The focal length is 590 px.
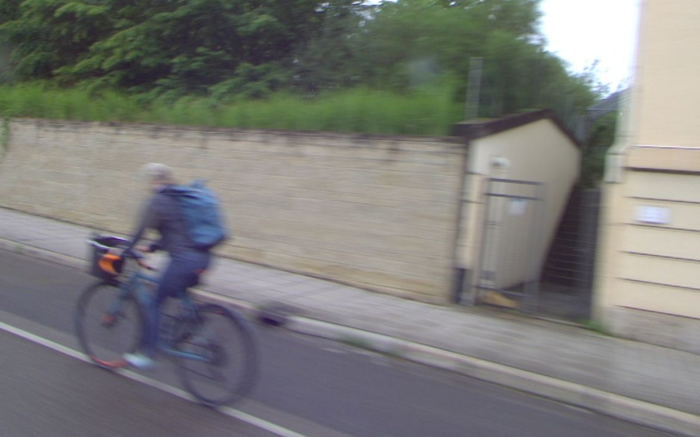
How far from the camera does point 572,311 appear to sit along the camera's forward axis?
11.4m

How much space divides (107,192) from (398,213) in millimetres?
6713

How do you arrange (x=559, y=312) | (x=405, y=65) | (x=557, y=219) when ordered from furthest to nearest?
(x=557, y=219), (x=405, y=65), (x=559, y=312)

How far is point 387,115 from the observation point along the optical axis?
10.7 m

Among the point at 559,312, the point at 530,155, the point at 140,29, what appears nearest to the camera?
the point at 559,312

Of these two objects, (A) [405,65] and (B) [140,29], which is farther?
(B) [140,29]

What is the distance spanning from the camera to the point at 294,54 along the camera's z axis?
581 inches

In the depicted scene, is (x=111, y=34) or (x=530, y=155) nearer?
(x=530, y=155)

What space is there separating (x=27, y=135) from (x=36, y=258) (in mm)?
6185

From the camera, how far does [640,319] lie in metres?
9.10

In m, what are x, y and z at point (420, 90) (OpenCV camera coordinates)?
(1.25, -2.22, 10.72)

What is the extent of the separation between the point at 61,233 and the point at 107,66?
5481mm

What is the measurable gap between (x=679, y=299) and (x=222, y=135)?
317 inches

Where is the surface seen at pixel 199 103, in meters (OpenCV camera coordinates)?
(-3.35, -2.47, 12.84)

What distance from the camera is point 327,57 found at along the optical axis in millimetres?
14532

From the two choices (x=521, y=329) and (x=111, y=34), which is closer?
(x=521, y=329)

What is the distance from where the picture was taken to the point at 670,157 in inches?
355

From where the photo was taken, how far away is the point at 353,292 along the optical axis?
976 centimetres

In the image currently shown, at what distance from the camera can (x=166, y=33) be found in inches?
601

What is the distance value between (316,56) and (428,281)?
22.5 feet

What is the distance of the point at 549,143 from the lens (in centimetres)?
1539

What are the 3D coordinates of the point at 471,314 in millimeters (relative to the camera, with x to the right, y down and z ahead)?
(1795, 1380, 9306)

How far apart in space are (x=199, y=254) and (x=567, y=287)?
1287cm
